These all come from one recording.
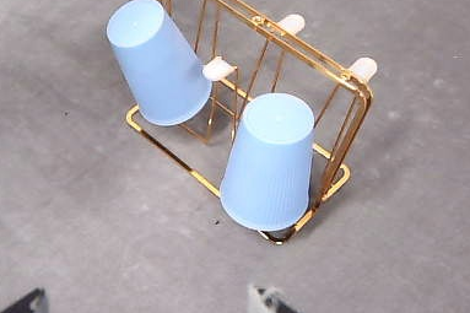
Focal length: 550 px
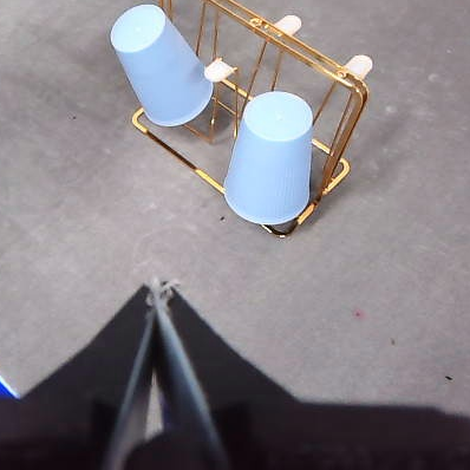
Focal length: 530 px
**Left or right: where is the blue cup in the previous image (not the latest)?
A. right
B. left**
B

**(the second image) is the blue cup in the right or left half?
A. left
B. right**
A

